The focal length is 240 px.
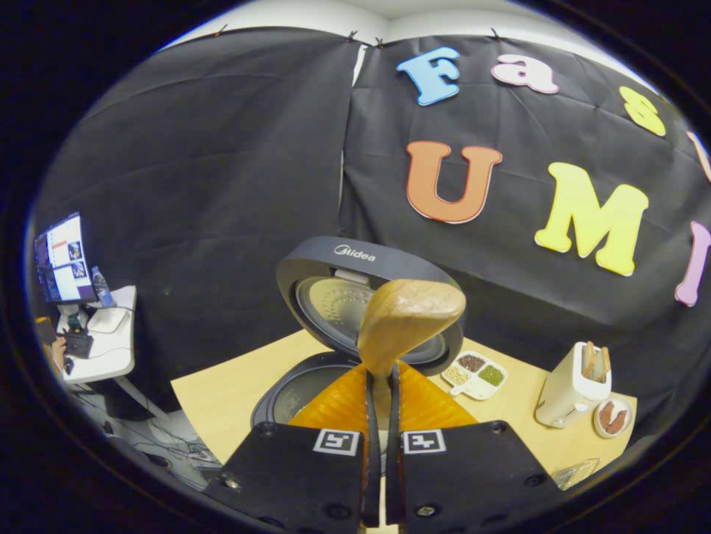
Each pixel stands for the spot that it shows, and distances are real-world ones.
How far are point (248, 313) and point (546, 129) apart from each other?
5.285 ft

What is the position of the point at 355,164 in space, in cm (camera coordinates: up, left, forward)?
(41.9, 0.6, 78.9)

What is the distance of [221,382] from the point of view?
0.426 meters

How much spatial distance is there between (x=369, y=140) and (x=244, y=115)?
63.8cm

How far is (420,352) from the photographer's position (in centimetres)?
26.3

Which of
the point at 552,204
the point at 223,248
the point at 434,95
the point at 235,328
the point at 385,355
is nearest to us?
the point at 385,355

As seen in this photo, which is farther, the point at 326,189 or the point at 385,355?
the point at 326,189

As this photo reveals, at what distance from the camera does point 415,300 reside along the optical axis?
8.8cm

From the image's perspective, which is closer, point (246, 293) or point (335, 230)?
point (335, 230)

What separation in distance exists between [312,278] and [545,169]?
739 millimetres

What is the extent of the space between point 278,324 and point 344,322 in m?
1.000

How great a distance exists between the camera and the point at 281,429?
62 mm

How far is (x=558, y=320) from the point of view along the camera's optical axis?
52.0 cm

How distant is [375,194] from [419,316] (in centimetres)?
78.2

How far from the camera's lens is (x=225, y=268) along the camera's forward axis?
108.8 cm

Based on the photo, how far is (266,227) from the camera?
967 millimetres

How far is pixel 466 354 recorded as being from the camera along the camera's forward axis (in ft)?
1.882

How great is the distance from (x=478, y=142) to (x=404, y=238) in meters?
0.461

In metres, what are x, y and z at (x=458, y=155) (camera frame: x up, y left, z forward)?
(0.408, -0.316, 0.633)

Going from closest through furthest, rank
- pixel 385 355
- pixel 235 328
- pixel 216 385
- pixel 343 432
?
pixel 343 432 < pixel 385 355 < pixel 216 385 < pixel 235 328

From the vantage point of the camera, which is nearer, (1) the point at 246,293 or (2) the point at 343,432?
(2) the point at 343,432

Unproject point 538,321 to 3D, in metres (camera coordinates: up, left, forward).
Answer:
(-0.194, -0.569, 0.570)

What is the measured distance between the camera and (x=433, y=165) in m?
0.679
